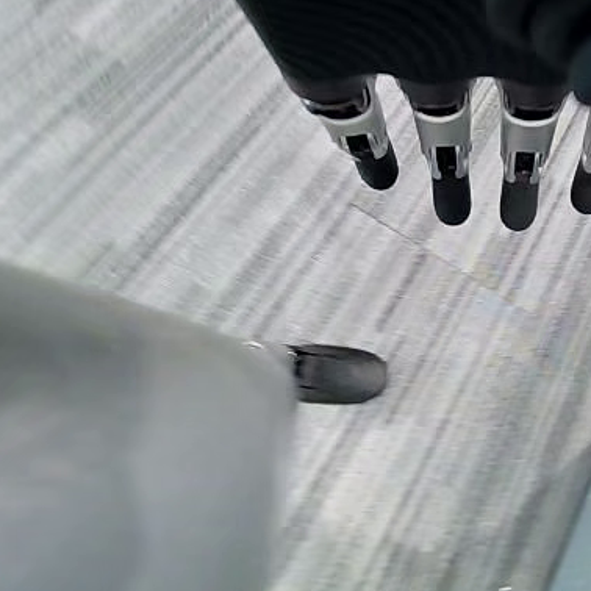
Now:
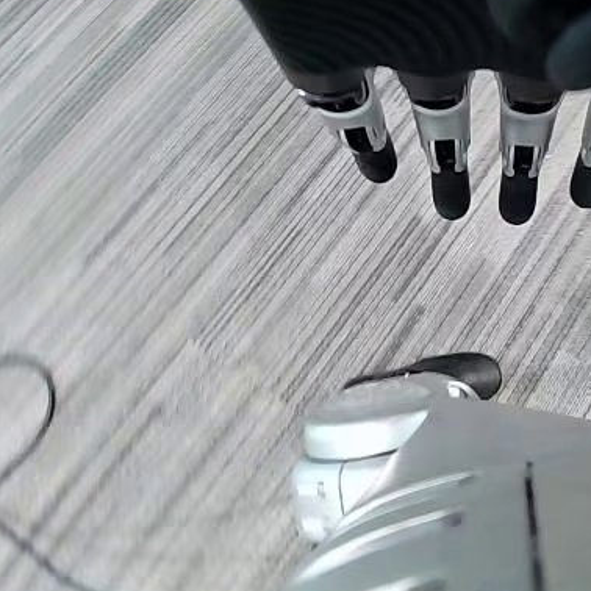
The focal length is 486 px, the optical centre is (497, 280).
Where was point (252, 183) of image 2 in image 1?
out of view
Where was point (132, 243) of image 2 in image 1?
out of view
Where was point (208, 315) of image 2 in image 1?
out of view
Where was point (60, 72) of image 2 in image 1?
out of view
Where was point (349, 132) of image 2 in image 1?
on the gripper
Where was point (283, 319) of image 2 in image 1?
out of view
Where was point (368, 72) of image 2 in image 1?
on the gripper
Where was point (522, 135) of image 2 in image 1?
on the gripper
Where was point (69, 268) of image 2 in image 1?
out of view
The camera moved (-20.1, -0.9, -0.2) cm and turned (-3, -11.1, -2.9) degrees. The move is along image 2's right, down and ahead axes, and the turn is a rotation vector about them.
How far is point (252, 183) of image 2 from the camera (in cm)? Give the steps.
Same point in image 1: out of view, so can't triangulate
Depth by eye ~ 56.5 cm
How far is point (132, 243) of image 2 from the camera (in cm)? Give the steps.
Same point in image 1: out of view, so can't triangulate
Depth by eye ~ 54.2 cm
